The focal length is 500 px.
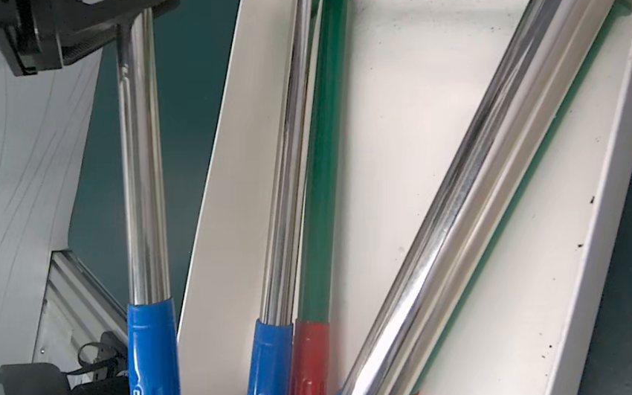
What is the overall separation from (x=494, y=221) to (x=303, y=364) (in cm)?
16.5

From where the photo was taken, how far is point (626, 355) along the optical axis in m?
0.259

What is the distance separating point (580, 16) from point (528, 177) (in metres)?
0.094

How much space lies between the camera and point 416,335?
26.1 cm

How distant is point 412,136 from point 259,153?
0.117 m

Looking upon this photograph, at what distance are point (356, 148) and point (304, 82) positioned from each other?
0.062 meters

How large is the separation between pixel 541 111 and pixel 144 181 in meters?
0.202

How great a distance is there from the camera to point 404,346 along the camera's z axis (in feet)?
0.852

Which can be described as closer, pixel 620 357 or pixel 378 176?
pixel 620 357

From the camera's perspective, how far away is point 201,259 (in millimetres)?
372

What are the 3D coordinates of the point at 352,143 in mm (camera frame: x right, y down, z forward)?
(26, -38, 369)

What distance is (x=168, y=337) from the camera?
28.7 cm

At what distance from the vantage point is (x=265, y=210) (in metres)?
0.400

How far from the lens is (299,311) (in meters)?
0.350

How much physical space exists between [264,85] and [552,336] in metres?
0.238

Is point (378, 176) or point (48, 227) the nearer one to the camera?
point (378, 176)

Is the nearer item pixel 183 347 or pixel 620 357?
pixel 620 357

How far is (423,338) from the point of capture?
0.267 metres

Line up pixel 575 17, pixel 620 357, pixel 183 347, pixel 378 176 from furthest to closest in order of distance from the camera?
pixel 183 347 > pixel 378 176 > pixel 620 357 > pixel 575 17

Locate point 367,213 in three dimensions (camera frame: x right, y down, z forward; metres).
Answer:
(0.036, 0.009, 0.357)

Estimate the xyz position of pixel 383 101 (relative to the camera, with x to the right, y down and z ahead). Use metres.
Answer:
(0.047, -0.064, 0.353)

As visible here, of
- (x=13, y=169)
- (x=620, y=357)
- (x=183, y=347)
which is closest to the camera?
(x=620, y=357)

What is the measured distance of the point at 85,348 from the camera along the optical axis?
0.612m
